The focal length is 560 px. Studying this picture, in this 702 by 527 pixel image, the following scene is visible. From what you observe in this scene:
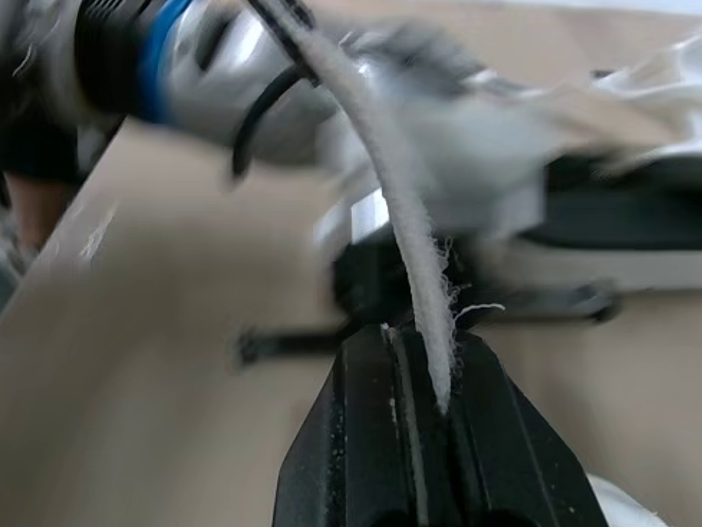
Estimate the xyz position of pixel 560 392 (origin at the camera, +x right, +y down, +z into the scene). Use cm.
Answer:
(8.5, 5.2, 22.3)

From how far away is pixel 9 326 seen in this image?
0.828 ft

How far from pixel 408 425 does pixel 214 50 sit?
0.597 feet

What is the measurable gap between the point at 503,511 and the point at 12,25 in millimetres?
243

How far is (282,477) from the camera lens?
0.207ft

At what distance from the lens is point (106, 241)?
0.30m

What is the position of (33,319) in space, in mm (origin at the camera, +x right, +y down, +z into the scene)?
(-146, 26, 257)

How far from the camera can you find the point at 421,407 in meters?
0.07

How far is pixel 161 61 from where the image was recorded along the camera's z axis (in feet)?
0.69

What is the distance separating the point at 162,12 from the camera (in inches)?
8.37

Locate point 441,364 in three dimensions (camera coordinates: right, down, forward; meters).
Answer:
(0.012, 0.013, 0.071)

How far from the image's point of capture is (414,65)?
0.20 metres

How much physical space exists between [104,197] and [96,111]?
0.10m

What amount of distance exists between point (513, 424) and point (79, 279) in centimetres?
26.3

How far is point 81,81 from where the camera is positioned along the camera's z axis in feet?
0.74

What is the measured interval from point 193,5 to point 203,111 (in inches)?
1.54

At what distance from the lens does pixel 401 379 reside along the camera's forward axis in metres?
0.07
